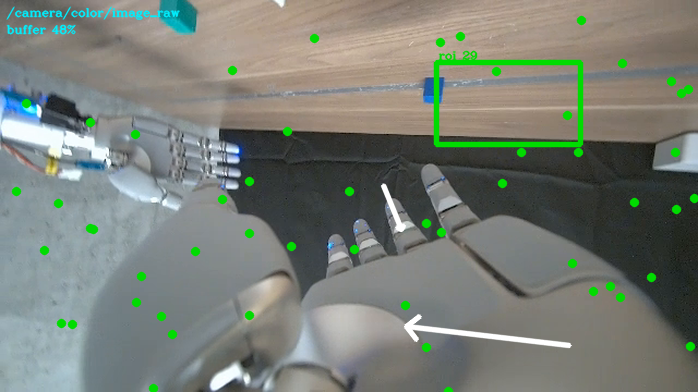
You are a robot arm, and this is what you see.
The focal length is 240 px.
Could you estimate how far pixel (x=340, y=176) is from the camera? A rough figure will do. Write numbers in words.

Seventy-two centimetres

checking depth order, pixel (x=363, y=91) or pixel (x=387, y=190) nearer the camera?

Pixel (x=363, y=91)

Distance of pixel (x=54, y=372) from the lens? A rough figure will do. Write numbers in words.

Sixty-eight centimetres

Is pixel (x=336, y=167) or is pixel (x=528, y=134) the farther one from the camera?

Pixel (x=336, y=167)

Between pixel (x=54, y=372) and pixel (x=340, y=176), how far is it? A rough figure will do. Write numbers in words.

Ninety-six centimetres

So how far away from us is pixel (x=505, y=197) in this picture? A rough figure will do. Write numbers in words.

Fifty-two centimetres

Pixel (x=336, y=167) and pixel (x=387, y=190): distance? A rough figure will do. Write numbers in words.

Eighteen centimetres

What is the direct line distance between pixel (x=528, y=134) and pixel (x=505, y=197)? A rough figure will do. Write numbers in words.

Thirteen centimetres

